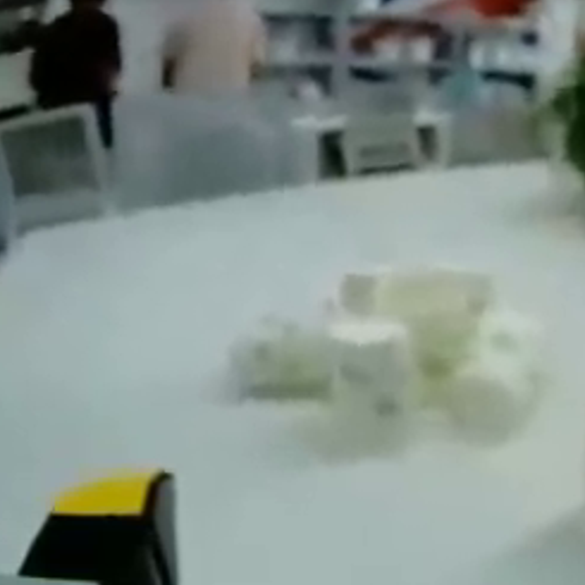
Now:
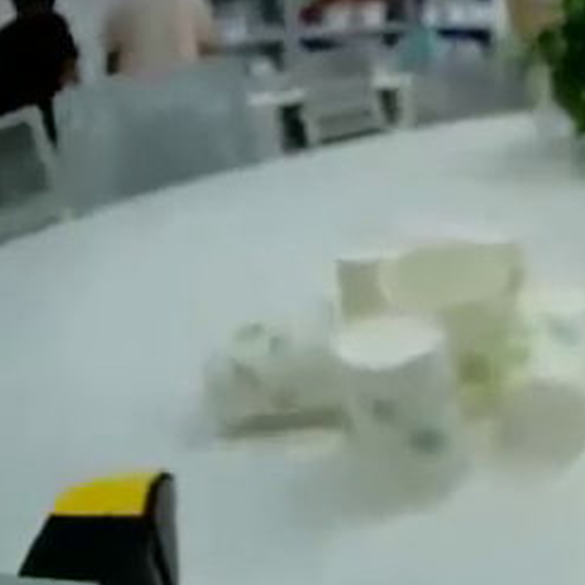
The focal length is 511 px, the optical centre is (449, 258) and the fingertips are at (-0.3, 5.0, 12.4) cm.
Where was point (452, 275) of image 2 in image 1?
[430, 293]
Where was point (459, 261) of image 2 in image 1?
[438, 283]
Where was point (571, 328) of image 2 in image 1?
[513, 341]
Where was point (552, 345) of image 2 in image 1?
[494, 351]
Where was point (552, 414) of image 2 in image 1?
[485, 402]
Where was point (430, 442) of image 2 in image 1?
[389, 408]
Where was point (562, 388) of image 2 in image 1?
[493, 382]
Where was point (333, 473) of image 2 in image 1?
[317, 427]
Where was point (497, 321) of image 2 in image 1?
[458, 331]
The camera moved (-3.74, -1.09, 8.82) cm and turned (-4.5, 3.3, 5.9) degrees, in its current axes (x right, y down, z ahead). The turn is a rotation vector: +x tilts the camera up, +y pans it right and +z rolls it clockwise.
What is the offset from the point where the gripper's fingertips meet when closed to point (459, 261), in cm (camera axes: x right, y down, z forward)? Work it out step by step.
Match in image 1: (438, 283)
Lens distortion: small
Corrected for the turn = (438, 283) rotated by (4.5, -3.3, -5.9) degrees = (409, 245)
Disparity in x = 409 - 459 = -50 px
Pixels from centre = 409 - 449 = -40 px
Depth = (focal length × move right - pixels from centre × move ahead) / disparity = (511 × (-3.74) - (-40) × 8.82) / (-50) = (-1911.14 - (-352.8)) / (-50) = -1558.34 / (-50) = 31.2 cm
Right of the camera = (x - centre x) × depth / focal length = (459 - 449) × 31.2 / 511 = 0.6 cm
Down from the camera = (y - centre y) × depth / focal length = (261 - 258) × 31.2 / 511 = 0.2 cm
Offset = (right, down, depth) - fingertips = (0.6, 0.2, 31.2) - (-0.3, 5.0, 12.4) = (0.9, -4.8, 18.8) cm
Would closing now pinch that exact spot? no
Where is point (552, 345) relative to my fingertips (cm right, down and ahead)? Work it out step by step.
Match in image 1: (494, 351)
Lens distortion: small
Corrected for the turn = (494, 351) rotated by (4.5, -3.3, -5.9) degrees = (471, 306)
Disparity in x = 471 - 552 = -81 px
Pixels from centre = 471 - 449 = 22 px
Depth = (focal length × move right - pixels from centre × move ahead) / disparity = (511 × (-3.74) - 22 × 8.82) / (-81) = (-1911.14 - 194.04) / (-81) = -2105.18 / (-81) = 26.0 cm
Right of the camera ≈ 5.4 cm
Down from the camera ≈ 4.5 cm
Offset = (right, down, depth) - fingertips = (5.4, 4.5, 26.0) - (-0.3, 5.0, 12.4) = (5.7, -0.5, 13.6) cm
Would closing now pinch that exact spot? no
